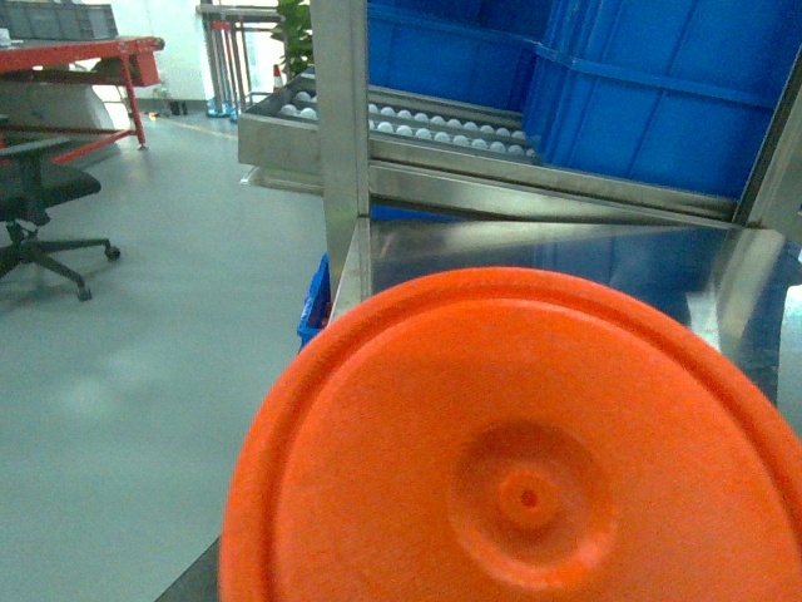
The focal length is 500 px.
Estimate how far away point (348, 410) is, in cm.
8.2
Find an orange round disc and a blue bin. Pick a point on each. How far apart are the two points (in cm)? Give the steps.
Orange round disc: at (496, 433), depth ≈ 8.1 cm
Blue bin: at (432, 57), depth ≈ 113.4 cm
Offset in the image plane ≈ 60.2 cm
Depth offset = 113.4 - 8.1 = 105.3 cm
Total distance = √(offset in the image plane² + depth offset²) = √(60.2² + 105.3²) = 121.3 cm
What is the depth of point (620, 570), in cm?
7.1
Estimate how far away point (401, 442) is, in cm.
7.9
